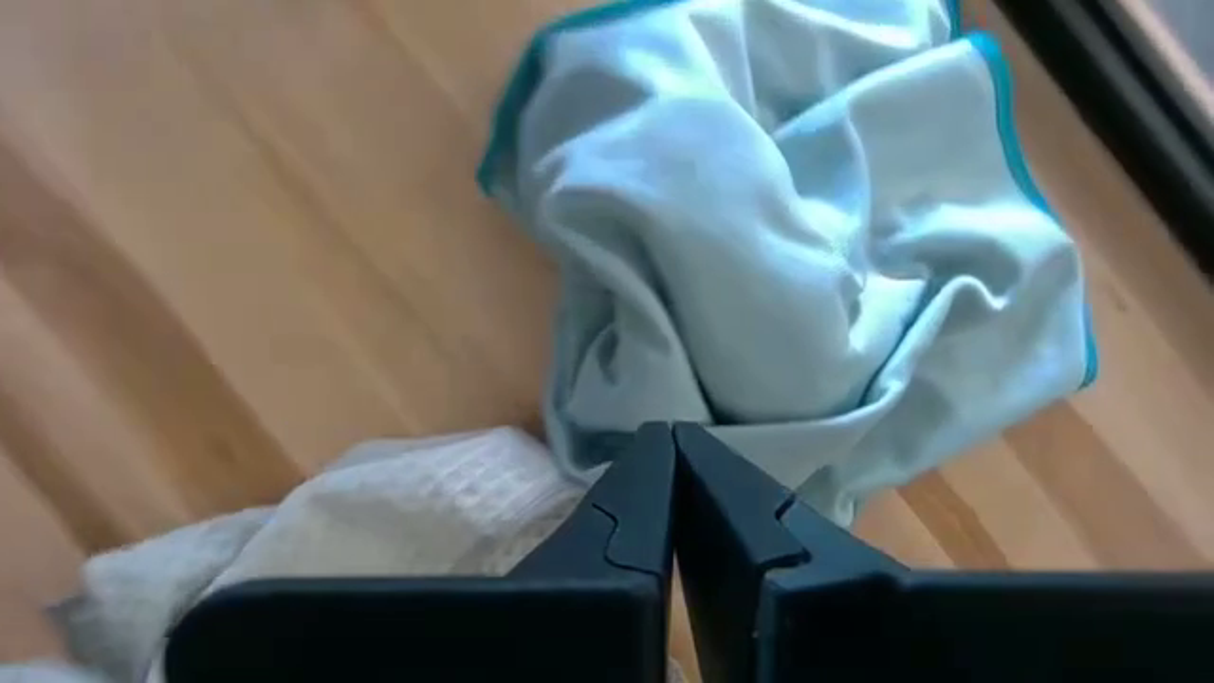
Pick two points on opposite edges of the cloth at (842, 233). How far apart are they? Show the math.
Real size: about 17.3 cm
Edge pixels: (559, 308), (1033, 184)
Size in the image = sqrt((1033 - 559)^2 + (308 - 184)^2) = 490 px
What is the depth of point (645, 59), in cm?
16.8
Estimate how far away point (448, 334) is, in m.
0.235
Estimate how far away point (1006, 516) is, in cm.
23.5
